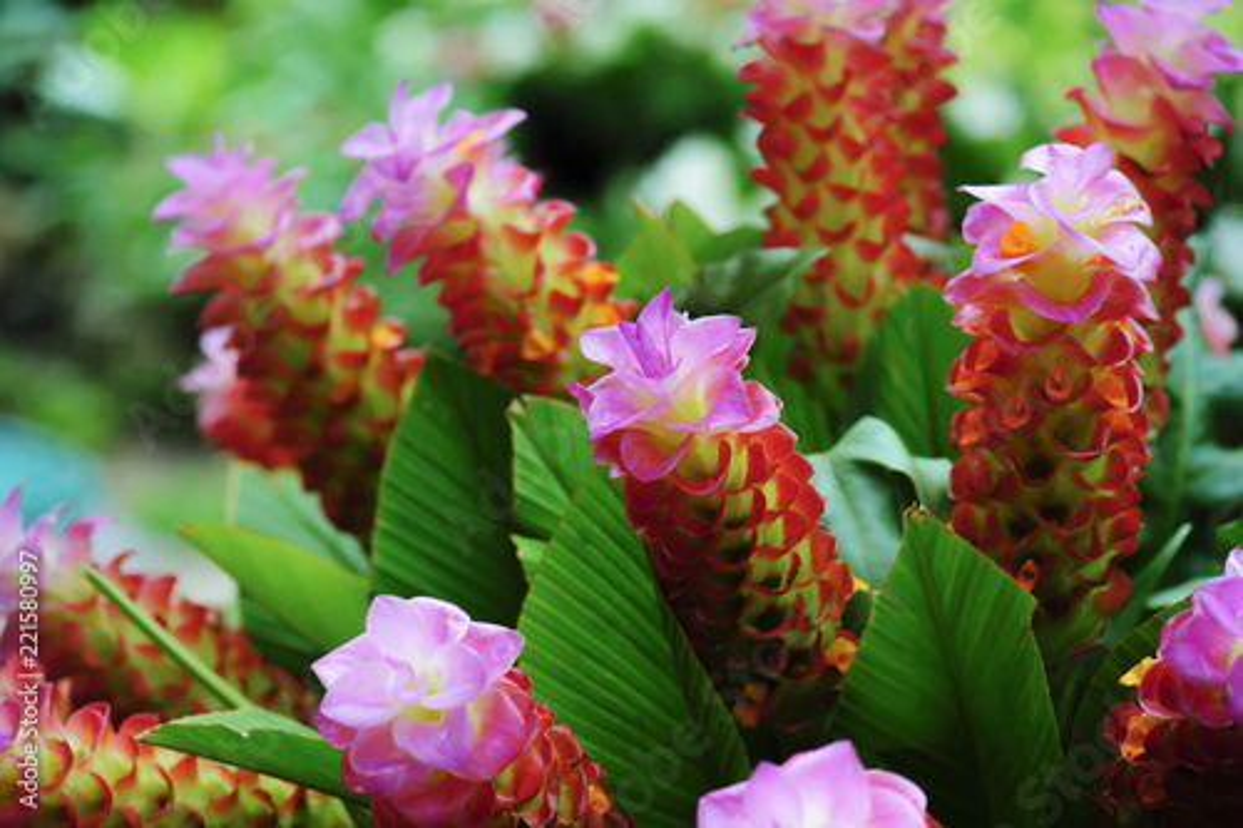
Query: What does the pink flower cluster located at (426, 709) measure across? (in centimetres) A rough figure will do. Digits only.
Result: 7
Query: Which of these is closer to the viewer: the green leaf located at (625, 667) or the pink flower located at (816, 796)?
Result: pink flower
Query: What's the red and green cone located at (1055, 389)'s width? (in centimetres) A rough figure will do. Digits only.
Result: 6
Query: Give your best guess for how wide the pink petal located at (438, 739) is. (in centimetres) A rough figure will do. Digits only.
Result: 2
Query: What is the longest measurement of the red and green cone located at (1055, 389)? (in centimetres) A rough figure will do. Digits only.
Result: 16
